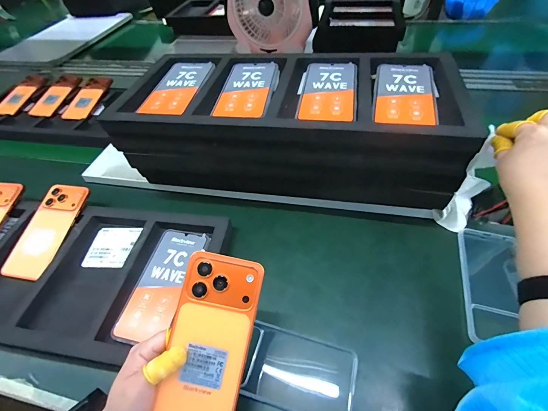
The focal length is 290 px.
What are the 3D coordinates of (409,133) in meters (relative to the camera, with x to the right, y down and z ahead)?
(0.155, -0.083, 0.329)

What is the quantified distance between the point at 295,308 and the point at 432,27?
3.864 ft

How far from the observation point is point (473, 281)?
1.278 ft

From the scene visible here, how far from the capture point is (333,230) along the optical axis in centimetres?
45.1

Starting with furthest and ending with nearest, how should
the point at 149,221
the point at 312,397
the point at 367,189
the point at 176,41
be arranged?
the point at 176,41 > the point at 149,221 > the point at 367,189 > the point at 312,397

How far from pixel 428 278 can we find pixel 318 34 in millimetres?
695

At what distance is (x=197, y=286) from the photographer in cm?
28.4

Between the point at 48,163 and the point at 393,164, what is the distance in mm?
715

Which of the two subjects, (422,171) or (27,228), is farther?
(27,228)

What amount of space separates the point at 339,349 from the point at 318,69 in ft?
1.33

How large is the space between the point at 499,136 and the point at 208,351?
40.1cm

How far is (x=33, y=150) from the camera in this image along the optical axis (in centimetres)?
65.9

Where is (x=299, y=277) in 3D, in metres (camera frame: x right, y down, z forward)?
(0.036, 0.101, 0.405)

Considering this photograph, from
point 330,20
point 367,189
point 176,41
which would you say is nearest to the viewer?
point 367,189

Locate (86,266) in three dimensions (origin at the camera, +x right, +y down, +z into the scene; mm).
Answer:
(-291, 95, 446)

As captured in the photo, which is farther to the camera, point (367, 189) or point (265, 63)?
point (265, 63)

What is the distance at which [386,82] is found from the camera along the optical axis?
41.3 centimetres

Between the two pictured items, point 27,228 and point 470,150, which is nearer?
point 470,150

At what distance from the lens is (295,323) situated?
1.218ft

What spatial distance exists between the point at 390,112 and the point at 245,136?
187mm

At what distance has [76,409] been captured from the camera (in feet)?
0.99

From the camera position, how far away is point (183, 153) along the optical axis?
1.341ft

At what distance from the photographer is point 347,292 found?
386 millimetres
